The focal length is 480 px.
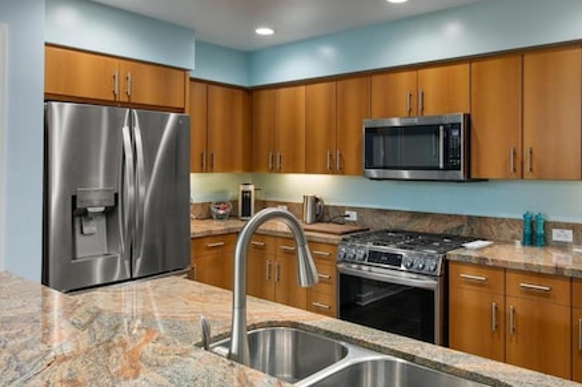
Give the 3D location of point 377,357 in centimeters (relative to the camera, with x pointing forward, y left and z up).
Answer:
(133, -24, -45)

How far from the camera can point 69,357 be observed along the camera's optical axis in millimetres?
1072

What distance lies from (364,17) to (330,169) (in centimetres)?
122

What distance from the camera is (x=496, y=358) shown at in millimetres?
2697

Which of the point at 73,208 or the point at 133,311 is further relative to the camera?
the point at 73,208

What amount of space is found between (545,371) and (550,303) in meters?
0.37

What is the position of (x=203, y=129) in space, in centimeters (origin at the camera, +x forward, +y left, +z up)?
(429, 75, 56)

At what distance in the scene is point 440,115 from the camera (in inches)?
127

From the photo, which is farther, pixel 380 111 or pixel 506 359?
pixel 380 111

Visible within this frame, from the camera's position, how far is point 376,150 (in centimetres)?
355

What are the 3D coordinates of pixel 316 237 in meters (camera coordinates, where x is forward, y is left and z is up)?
(3.67, -0.20, -0.33)

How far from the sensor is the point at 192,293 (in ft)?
6.41

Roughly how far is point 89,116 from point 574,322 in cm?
302

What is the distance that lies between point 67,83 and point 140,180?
743 millimetres

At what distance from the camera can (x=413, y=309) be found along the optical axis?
2.97 metres

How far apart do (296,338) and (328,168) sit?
2523mm

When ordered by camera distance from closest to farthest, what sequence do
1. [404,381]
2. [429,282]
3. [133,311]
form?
[404,381], [133,311], [429,282]

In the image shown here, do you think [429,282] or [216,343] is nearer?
[216,343]

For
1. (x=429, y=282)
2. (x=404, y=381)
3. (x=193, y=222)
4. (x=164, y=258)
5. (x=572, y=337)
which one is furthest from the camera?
(x=193, y=222)

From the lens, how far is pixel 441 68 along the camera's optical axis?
3250 mm

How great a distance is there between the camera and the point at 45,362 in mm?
1052

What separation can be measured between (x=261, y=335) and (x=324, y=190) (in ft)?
9.64

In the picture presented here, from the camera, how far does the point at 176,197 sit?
139 inches
